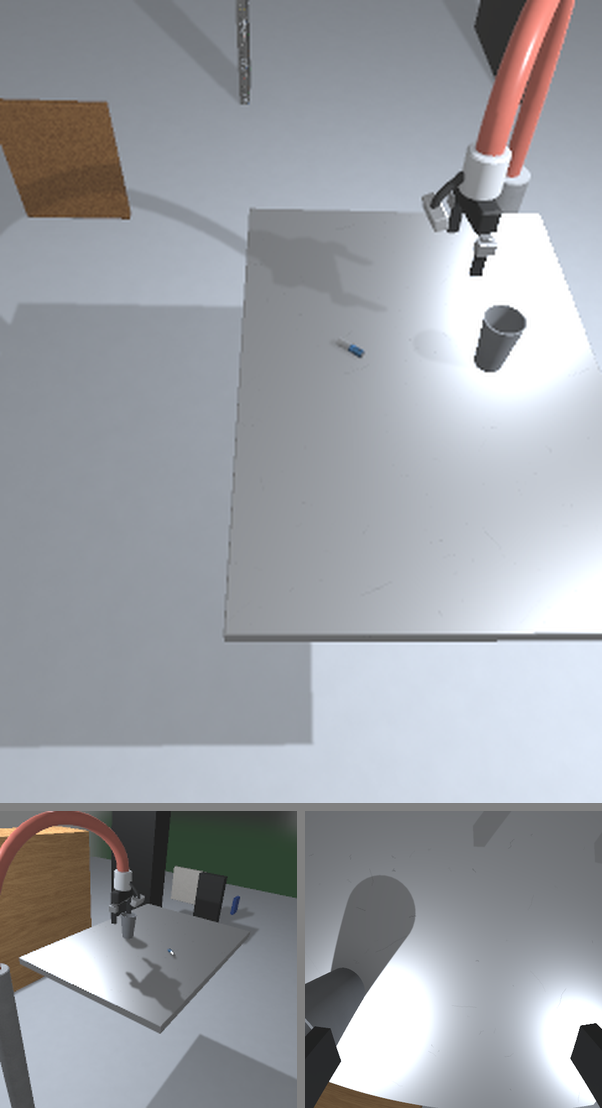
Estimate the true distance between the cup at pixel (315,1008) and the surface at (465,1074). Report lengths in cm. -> roughly 20.1 cm
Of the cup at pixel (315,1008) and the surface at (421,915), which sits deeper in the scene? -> Probably the surface at (421,915).
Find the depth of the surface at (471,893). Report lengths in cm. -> Roughly 19.2 cm from the viewpoint.
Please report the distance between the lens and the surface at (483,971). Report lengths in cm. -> It's roughly 21.4 cm from the lens.
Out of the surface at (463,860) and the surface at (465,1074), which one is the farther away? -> The surface at (465,1074), it's more distant.
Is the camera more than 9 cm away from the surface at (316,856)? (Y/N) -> Y
